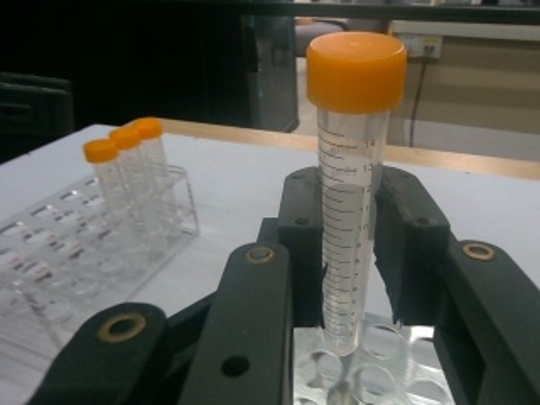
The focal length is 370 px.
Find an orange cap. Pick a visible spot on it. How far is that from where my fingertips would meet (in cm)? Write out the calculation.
Where the fingertips would meet: at (351, 224), depth ≈ 11.2 cm
Orange cap: at (355, 59), depth ≈ 6.9 cm
Forward = object depth − fingertip depth = 6.9 − 11.2 = -4.3 cm
Right of the fingertips ≈ -0.3 cm
Down from the fingertips ≈ -3.4 cm
Total distance = √(forward² + right² + down²) = √((-4.3)² + (-0.3)² + (-3.4)²) = 5.5 cm
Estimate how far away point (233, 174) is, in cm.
47.0
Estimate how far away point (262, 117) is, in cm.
179.4
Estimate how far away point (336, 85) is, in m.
0.073
